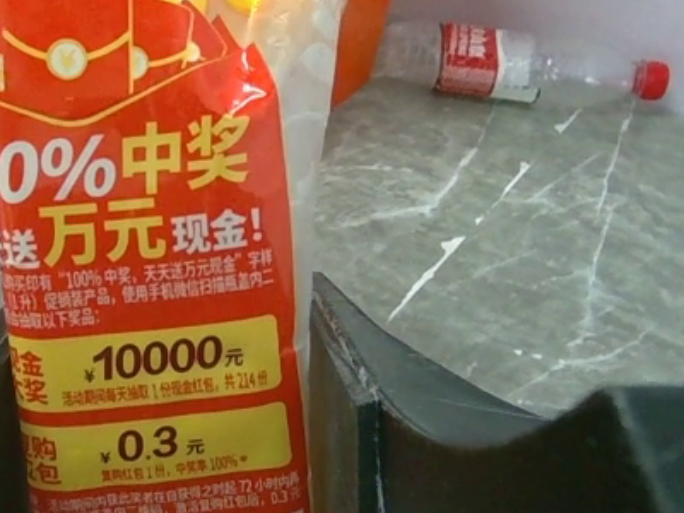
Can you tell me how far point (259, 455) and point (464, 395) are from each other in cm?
2.9

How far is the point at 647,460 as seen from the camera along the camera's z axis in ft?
0.120

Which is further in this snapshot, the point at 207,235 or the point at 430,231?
the point at 430,231

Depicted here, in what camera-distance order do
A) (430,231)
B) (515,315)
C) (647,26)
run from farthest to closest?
(647,26)
(430,231)
(515,315)

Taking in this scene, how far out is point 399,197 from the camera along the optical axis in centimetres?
54.6

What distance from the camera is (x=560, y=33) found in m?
0.700

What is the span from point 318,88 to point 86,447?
5.7cm

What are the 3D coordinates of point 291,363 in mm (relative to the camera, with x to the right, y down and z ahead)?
(-7, 14, 99)

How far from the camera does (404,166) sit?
1.882 ft

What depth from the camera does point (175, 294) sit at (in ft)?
0.302

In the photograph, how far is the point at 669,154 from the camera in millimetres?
631

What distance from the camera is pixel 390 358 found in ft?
0.328

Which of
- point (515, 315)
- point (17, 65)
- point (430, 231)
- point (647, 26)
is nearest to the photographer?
point (17, 65)

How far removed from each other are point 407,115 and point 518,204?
12.7 centimetres

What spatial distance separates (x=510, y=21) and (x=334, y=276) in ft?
1.221

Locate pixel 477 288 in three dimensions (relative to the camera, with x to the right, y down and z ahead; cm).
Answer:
(8.2, 1.9, 48.8)

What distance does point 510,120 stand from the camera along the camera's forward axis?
643 millimetres

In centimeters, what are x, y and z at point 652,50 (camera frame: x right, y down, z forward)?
(26.0, -17.7, 66.6)

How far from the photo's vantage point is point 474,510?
53 mm

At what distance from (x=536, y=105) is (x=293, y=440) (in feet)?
1.990

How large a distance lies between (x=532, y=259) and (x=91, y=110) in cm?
45.6

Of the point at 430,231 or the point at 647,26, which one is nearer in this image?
the point at 430,231

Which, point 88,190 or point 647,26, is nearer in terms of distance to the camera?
point 88,190
